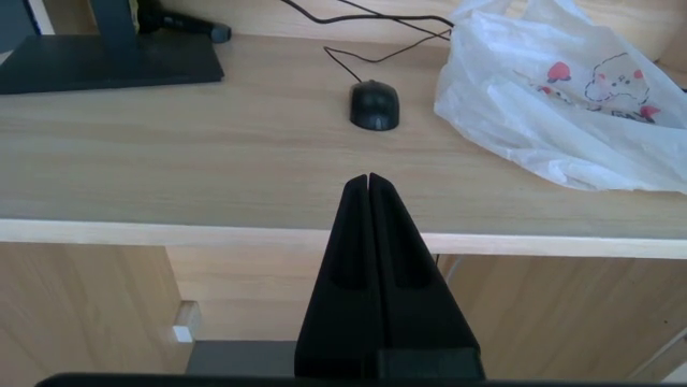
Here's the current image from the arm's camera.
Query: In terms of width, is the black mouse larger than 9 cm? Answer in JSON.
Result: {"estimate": false}
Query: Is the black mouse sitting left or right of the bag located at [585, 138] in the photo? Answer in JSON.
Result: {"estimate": "left"}
